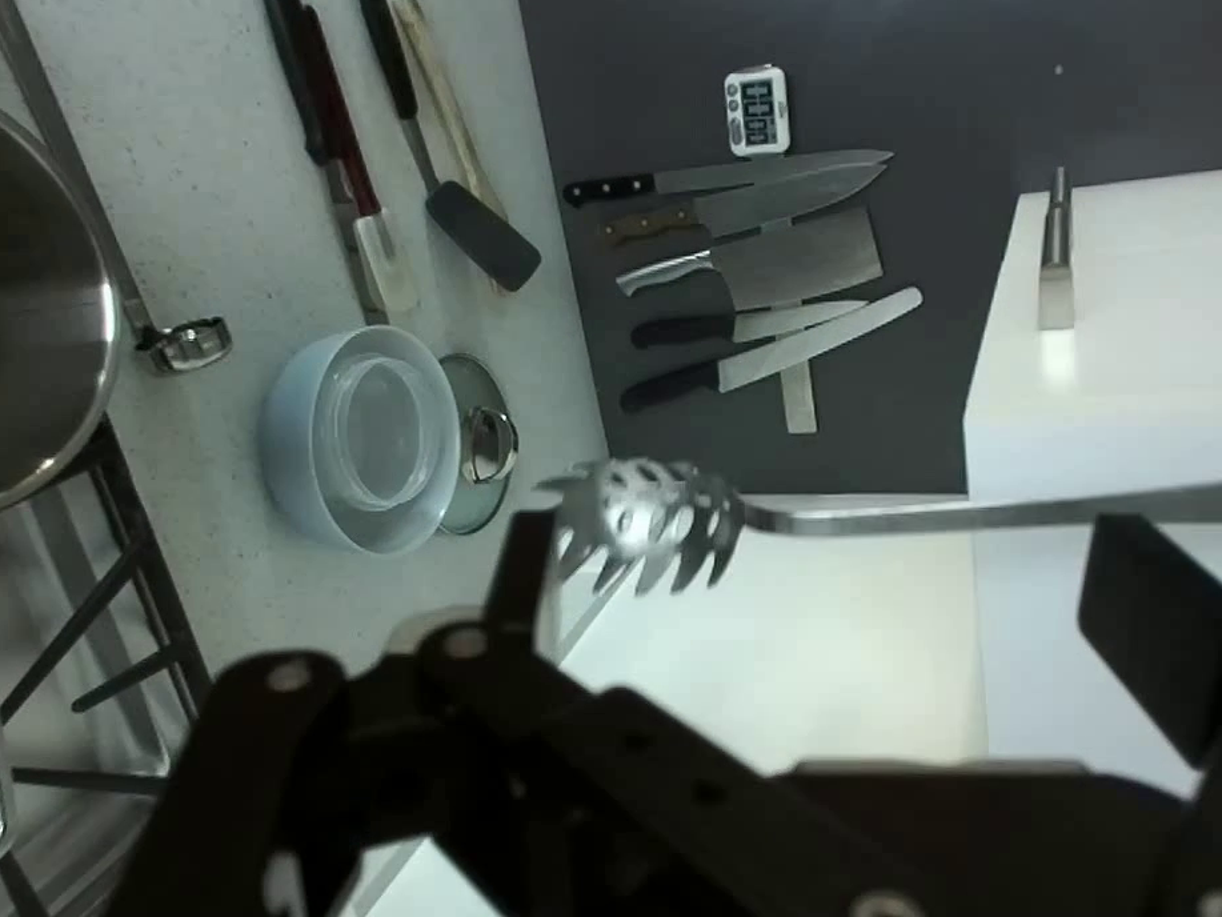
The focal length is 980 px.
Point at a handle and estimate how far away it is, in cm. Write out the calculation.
Position in the image: (653, 392)
Edge pixels: (620, 401), (719, 373)
Span in pixels = √((719 − 620)² + (401 − 373)²) = 103 px
Physical span ≈ 13.0 cm
Depth = focal length × physical span ÷ span in pixels = 980 × 13.0 ÷ 103 = 123.7 cm
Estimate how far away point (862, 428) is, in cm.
110.1
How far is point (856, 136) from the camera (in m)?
1.012
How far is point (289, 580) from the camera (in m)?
0.741
